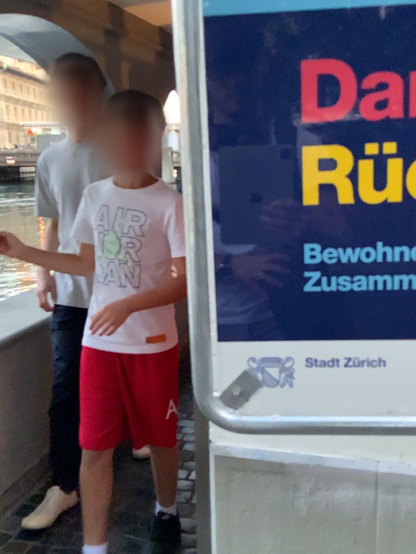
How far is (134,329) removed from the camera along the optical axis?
2.01 meters

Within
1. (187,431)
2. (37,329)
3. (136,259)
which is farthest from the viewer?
(37,329)

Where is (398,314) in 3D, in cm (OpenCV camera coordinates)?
(24, 5, 77)

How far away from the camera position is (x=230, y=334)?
81 centimetres

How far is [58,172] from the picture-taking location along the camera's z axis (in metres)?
2.54

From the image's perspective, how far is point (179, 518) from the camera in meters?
2.17

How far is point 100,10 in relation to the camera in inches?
130

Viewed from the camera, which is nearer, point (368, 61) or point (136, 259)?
point (368, 61)

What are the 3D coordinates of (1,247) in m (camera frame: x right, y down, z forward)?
(-0.64, -0.09, 2.02)

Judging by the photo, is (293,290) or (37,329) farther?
(37,329)

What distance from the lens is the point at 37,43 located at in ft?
9.94

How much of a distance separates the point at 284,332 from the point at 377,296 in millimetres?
124

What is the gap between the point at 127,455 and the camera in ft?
7.56

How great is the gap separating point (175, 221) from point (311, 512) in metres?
0.99

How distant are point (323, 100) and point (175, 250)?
138 cm

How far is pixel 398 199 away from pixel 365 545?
97 centimetres

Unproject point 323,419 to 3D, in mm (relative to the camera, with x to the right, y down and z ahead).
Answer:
(147, 181, 802)

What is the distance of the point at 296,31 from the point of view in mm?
725

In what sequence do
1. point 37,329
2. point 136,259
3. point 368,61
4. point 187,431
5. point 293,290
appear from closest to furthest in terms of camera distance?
point 368,61 → point 293,290 → point 187,431 → point 136,259 → point 37,329

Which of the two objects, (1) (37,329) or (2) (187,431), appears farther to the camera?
(1) (37,329)

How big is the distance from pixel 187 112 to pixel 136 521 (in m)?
1.89

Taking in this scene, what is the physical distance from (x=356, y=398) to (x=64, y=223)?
1.88 metres

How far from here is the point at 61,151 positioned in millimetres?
2526
